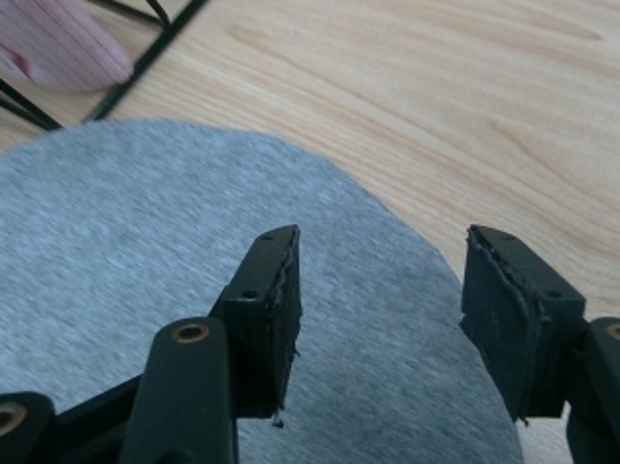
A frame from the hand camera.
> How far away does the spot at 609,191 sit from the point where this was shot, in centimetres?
13.8 centimetres
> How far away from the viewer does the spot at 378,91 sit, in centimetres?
16.5 centimetres
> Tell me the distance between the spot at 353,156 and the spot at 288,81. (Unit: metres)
0.044 metres
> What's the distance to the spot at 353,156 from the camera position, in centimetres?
15.6 centimetres
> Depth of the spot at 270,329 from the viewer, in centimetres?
7.3 centimetres
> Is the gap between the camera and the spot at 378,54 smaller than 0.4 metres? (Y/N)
Y
